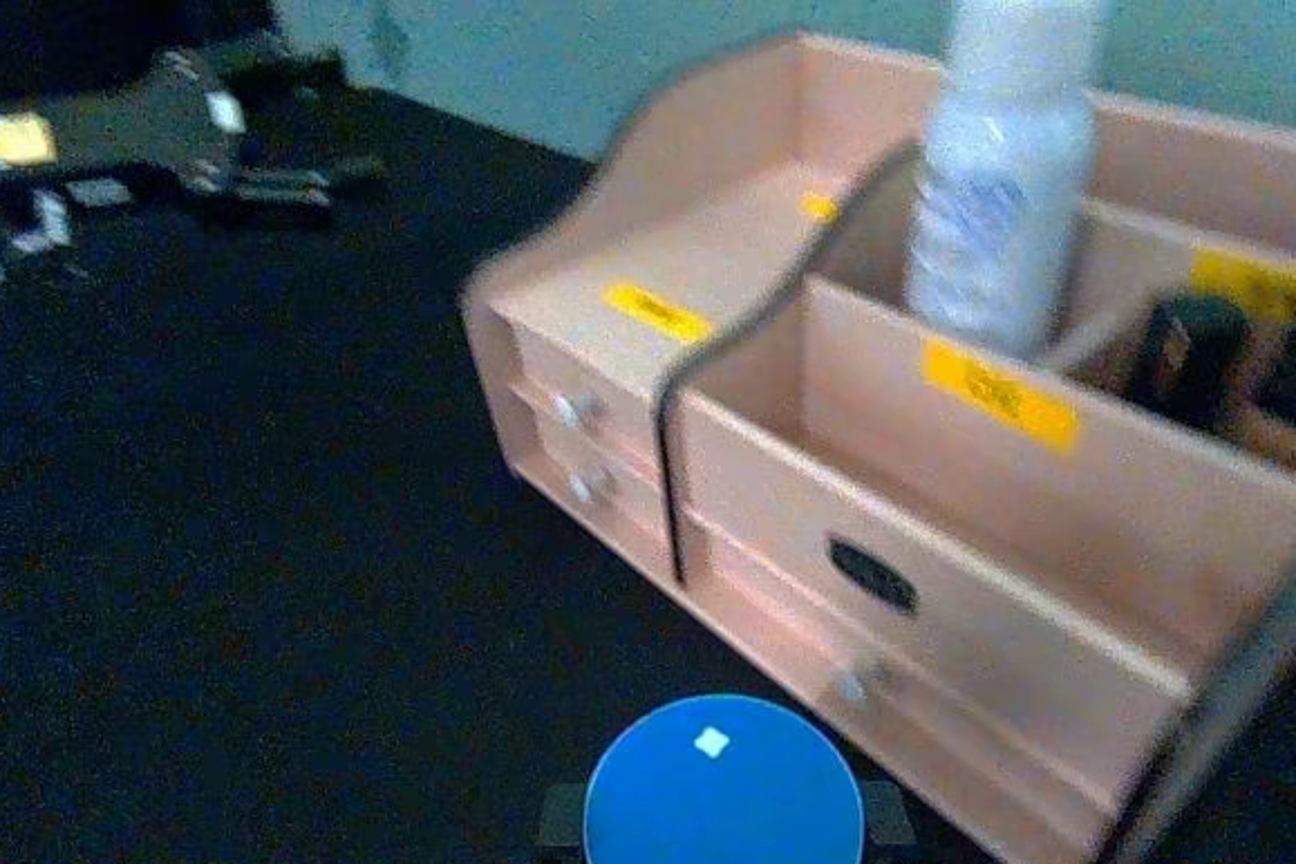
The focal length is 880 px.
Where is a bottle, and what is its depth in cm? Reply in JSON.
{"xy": [1008, 162], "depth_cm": 22.3}
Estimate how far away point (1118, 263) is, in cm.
26.3
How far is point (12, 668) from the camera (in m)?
0.331
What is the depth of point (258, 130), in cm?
75.8
